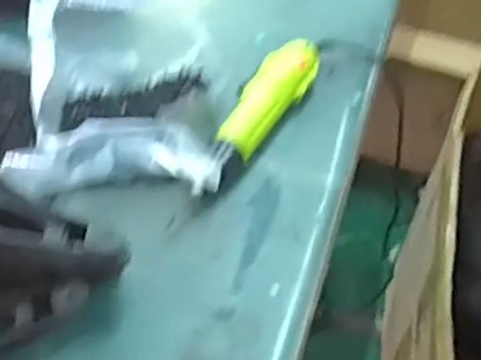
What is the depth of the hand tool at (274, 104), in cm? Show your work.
Opposite edges: (321, 59), (220, 180)
Actual size parallel to the image plane ≈ 16.7 cm
Size in the image = sqrt((321 - 220)^2 + (180 - 59)^2) = 158 px
Focal length ≈ 680 px
Depth = focal length * actual size / size in the image = 680 * 16.7 / 158 = 71.9 cm
